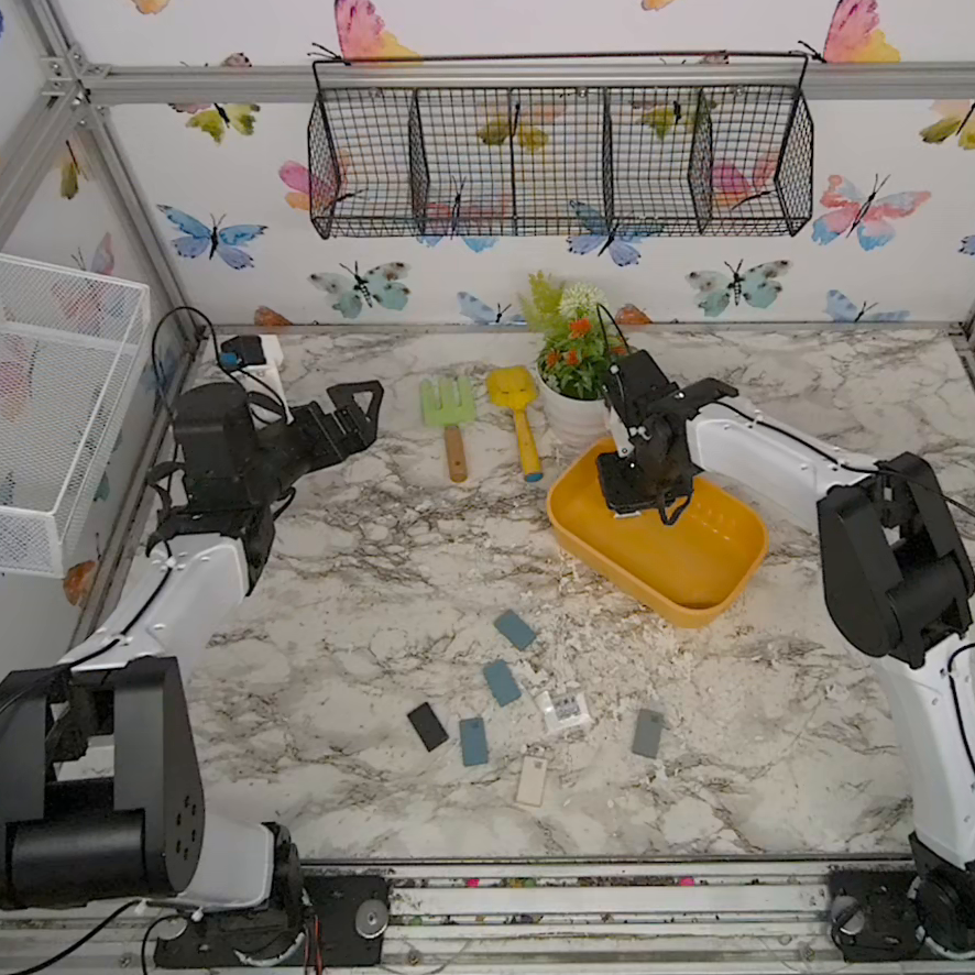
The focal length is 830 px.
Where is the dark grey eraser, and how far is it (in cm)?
(426, 725), 86.8 cm
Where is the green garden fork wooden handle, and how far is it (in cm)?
(449, 406), 114.6 cm
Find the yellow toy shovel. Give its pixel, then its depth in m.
(514, 387), 1.136 m
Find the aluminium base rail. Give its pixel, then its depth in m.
(716, 917), 0.767 m
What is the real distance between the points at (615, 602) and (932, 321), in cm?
69.8
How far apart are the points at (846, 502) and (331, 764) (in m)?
0.584
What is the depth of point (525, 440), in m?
1.083
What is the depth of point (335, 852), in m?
0.797
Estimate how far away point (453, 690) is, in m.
0.895
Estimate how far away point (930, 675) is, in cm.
60.6
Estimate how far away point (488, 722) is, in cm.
87.1
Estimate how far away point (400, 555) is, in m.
1.001
